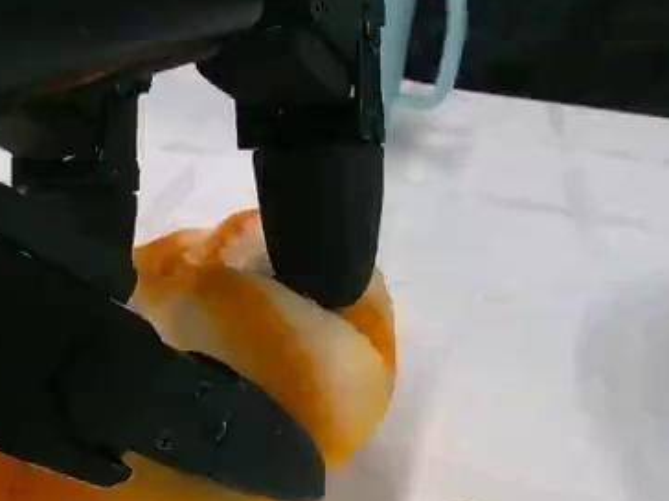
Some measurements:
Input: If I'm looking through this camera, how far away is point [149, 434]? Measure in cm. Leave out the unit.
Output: 9.4
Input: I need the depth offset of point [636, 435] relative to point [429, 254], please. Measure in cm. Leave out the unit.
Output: -8.1
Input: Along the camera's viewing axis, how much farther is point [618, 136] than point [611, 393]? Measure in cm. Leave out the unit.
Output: 21.7
